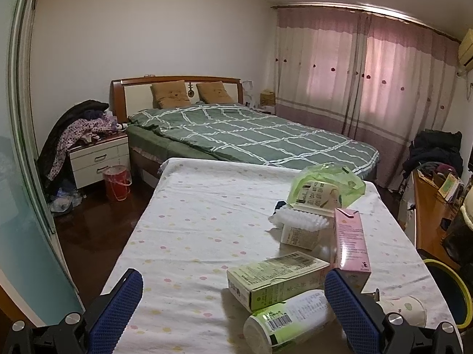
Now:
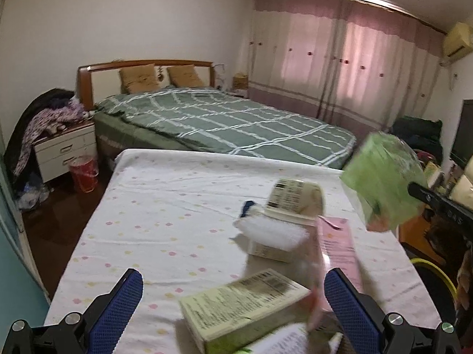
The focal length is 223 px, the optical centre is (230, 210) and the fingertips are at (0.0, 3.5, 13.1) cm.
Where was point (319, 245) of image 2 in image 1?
[336, 231]
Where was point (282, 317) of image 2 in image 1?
[309, 283]
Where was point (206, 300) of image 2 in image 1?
[249, 269]
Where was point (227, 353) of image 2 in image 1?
[266, 306]
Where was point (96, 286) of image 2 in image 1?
[152, 263]
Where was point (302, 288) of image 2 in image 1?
[324, 262]
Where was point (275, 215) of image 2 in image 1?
[301, 209]
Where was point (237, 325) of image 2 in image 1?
[274, 282]
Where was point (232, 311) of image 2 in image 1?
[270, 275]
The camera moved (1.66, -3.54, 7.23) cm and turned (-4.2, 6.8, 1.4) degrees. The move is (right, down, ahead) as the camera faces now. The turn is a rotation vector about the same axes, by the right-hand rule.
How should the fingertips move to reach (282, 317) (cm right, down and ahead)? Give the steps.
Same point in image 1: (309, 283)
Lens distortion: too large to triangulate
Depth ≈ 19.1 cm
Right of the camera ≈ 5.0 cm
Down from the camera ≈ 10.2 cm
Offset = (right, down, depth) - fingertips = (5.0, 10.2, 19.1) - (0.0, 3.5, 13.1) = (5.0, 6.7, 6.0) cm
Between the fingers? no
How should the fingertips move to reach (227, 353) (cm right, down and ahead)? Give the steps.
Same point in image 1: (266, 306)
Lens distortion: too large to triangulate
Depth ≈ 16.7 cm
Right of the camera ≈ -0.2 cm
Down from the camera ≈ 12.5 cm
Offset = (right, down, depth) - fingertips = (-0.2, 12.5, 16.7) - (0.0, 3.5, 13.1) = (-0.2, 9.0, 3.6) cm
Between the fingers? no
